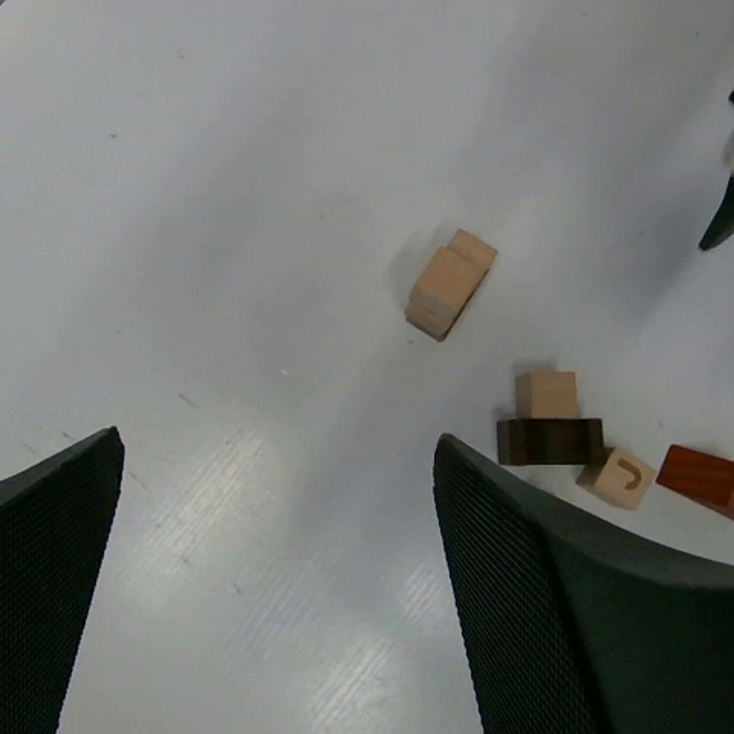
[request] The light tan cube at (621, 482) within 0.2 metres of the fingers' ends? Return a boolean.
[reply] False
